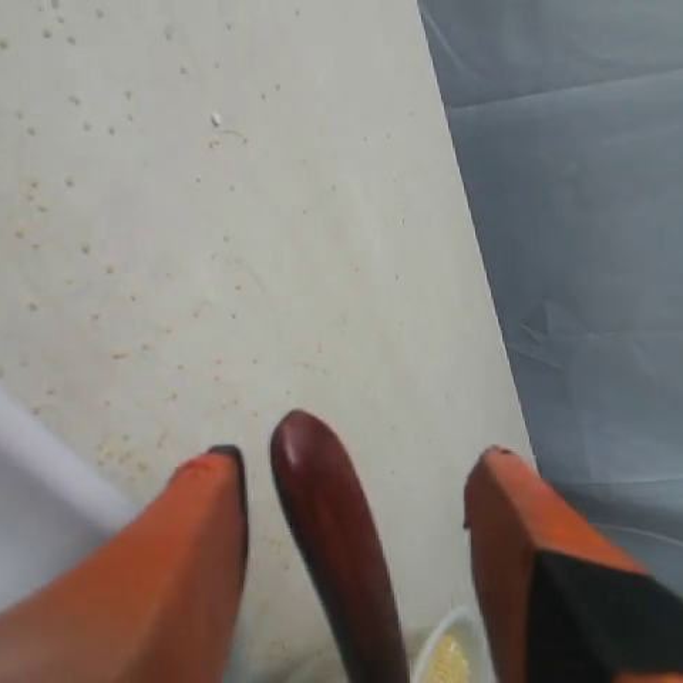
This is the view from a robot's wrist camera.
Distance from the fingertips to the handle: 1.8 cm.
